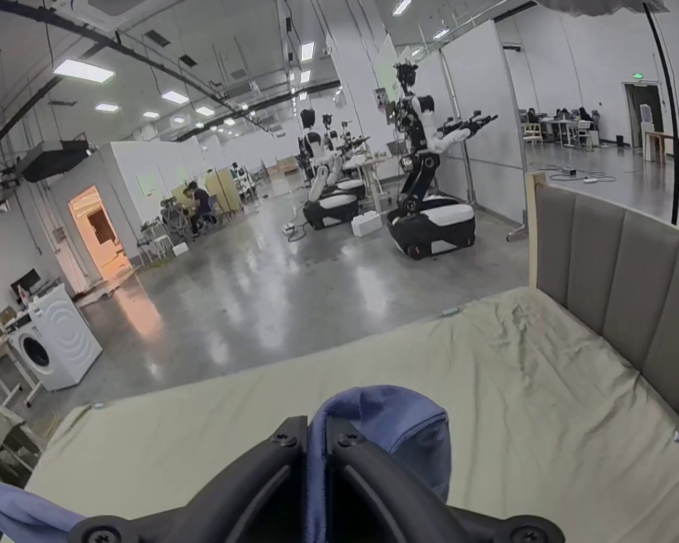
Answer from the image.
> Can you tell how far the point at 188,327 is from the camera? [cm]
Around 235.5 cm.
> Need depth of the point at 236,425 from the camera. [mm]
Around 667 mm.
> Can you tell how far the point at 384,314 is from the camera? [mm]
Around 1793 mm.
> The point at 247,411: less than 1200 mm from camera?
Yes.
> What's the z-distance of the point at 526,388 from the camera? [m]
Around 0.553 m.
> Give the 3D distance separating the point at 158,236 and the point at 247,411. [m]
Around 6.452 m.
